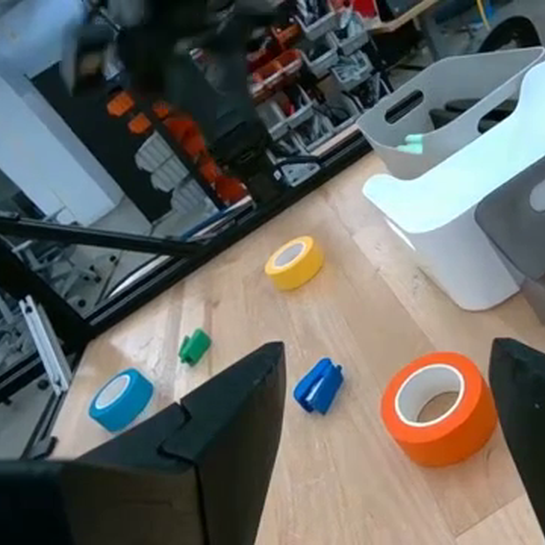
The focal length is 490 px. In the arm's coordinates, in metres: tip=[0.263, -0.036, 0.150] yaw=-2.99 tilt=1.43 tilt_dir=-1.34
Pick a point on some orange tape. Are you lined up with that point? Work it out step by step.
Orange tape: at (439, 441)
Spot straight below the gripper: below the image
Error right in the image ≈ -0.032 m
Error up in the image ≈ 0.092 m
Image right, in the arm's axes = (cos(yaw), sin(yaw)) = (cos(-2.99), sin(-2.99)) = (-0.989, -0.151)
Image up, in the arm's axes = (-sin(yaw), cos(yaw)) = (0.151, -0.989)
Move = error right * image right + error up * image up = -0.032 * (-0.989, -0.151) + 0.092 * (0.151, -0.989) = (0.046, -0.086) m
Goal = tip + move = (0.263, -0.036) + (0.046, -0.086) = (0.309, -0.122) m
Length of the move = sqrt(0.046^2 + (-0.086)^2) = 0.098 m
Lined up (within 0.02 m)? 0.098 >= 0.02, so no
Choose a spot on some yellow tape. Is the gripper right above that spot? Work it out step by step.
Yellow tape: at (295, 262)
Spot straight below the gripper: below the image
Error right in the image ≈ -0.137 m
Error up in the image ≈ 0.362 m
Image right, in the arm's axes = (cos(yaw), sin(yaw)) = (cos(-2.99), sin(-2.99)) = (-0.989, -0.151)
Image up, in the arm's axes = (-sin(yaw), cos(yaw)) = (0.151, -0.989)
Move = error right * image right + error up * image up = -0.137 * (-0.989, -0.151) + 0.362 * (0.151, -0.989) = (0.190, -0.337) m
Goal = tip + move = (0.263, -0.036) + (0.190, -0.337) = (0.453, -0.373) m
Length of the move = sqrt(0.190^2 + (-0.337)^2) = 0.387 m
Lined up (within 0.02 m)? 0.387 >= 0.02, so no
